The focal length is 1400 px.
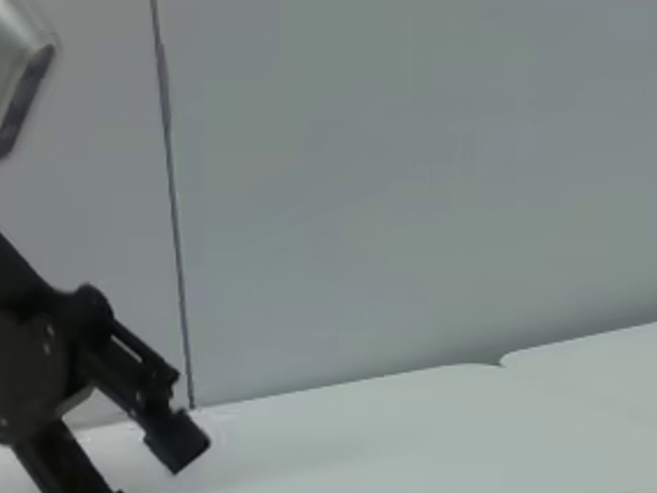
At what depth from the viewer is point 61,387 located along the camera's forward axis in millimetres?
603

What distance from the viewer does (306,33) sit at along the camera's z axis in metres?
0.907

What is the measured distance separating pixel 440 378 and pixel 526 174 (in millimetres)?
166

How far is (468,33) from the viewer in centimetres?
95.6

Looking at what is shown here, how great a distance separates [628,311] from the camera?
1.045 m

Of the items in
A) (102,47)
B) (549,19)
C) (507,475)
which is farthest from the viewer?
(549,19)

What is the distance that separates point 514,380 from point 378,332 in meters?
0.106

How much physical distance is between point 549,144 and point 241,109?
23.5 cm

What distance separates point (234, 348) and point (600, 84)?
0.329m

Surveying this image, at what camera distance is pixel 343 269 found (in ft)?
3.087

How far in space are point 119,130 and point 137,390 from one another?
282mm

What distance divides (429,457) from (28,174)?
296 mm

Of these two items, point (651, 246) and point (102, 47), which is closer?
point (102, 47)

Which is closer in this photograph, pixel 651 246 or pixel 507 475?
pixel 507 475

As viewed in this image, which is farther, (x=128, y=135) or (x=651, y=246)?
(x=651, y=246)

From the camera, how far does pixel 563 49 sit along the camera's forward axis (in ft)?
3.248

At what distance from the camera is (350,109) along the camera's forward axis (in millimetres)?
928

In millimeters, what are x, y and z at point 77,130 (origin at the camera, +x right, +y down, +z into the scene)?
(-151, -70, 857)

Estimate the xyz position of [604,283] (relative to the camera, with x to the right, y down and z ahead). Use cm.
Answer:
(20.6, 2.8, 103.2)

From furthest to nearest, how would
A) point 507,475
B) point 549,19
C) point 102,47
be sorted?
point 549,19 > point 102,47 > point 507,475

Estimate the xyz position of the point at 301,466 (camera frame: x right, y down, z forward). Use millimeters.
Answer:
(-14, 120, 763)

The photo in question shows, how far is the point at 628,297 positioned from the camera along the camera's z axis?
1.044 m

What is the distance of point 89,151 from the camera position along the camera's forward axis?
33.92 inches
